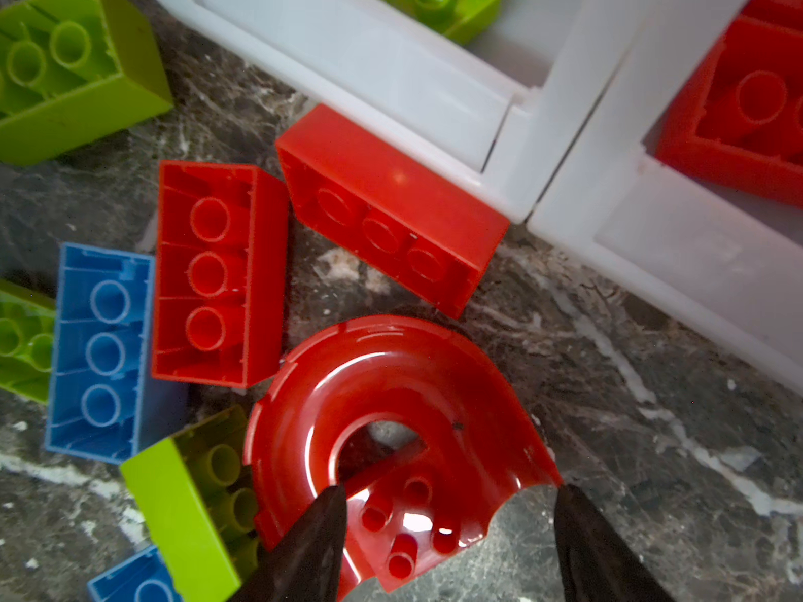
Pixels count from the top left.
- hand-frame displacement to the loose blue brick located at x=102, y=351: left: 11.2 cm, then up: 2.5 cm, then forward: 3.4 cm
